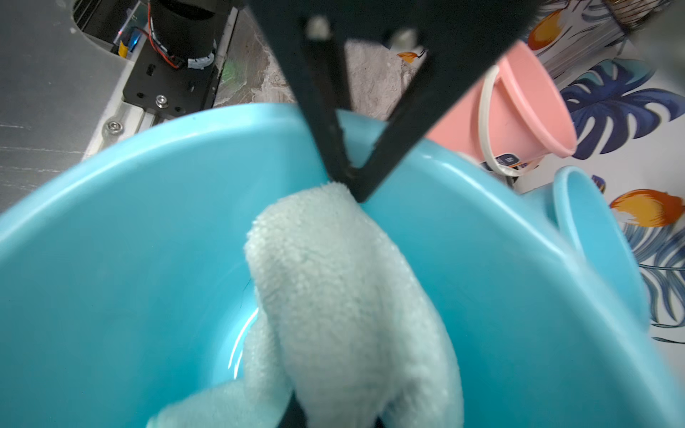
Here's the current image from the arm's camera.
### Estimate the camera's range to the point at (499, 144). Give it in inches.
15.9

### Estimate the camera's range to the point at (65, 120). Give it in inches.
8.9

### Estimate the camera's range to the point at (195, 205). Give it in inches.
3.9

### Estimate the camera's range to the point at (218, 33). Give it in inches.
13.5

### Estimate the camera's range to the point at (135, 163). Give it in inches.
2.9

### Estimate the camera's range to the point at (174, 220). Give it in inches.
3.8

